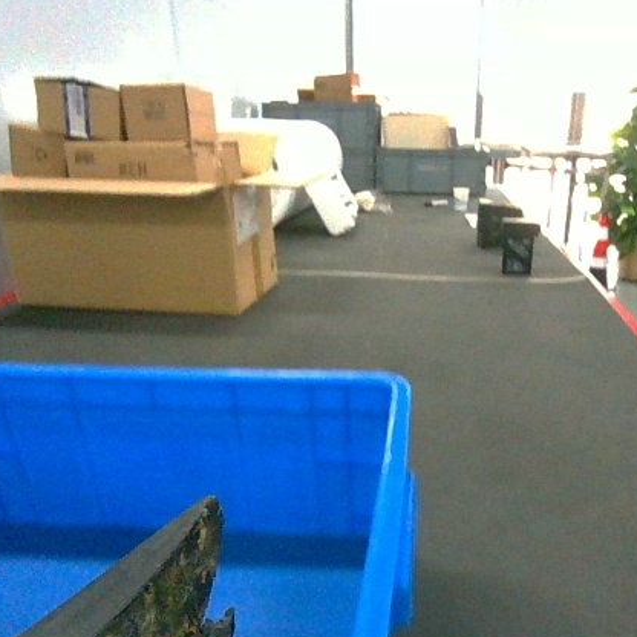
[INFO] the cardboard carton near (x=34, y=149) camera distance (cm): 113
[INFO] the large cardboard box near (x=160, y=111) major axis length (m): 0.16
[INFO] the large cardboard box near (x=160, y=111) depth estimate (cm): 110
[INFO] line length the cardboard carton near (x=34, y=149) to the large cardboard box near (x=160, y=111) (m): 0.26
